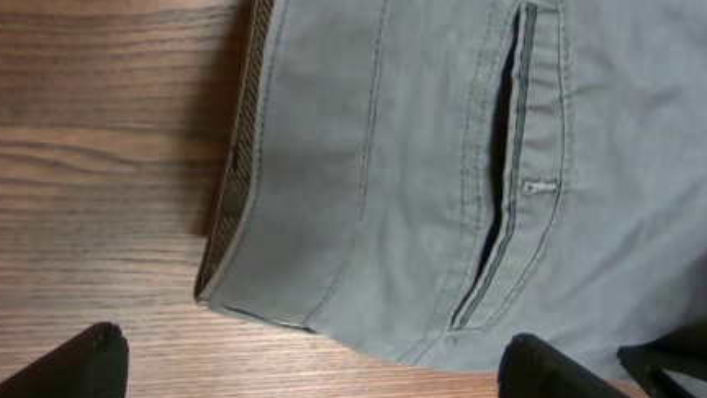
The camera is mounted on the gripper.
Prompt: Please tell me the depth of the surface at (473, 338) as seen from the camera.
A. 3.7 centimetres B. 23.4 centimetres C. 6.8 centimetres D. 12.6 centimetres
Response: B

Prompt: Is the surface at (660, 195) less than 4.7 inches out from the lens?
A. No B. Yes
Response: A

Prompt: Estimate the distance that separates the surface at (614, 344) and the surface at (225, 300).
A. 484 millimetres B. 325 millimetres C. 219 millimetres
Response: C

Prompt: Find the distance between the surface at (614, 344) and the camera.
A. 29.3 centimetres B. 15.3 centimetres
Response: A

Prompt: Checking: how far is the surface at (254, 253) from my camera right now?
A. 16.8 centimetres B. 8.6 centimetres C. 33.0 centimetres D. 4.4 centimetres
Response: A

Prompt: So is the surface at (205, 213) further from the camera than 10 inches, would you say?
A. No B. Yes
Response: A

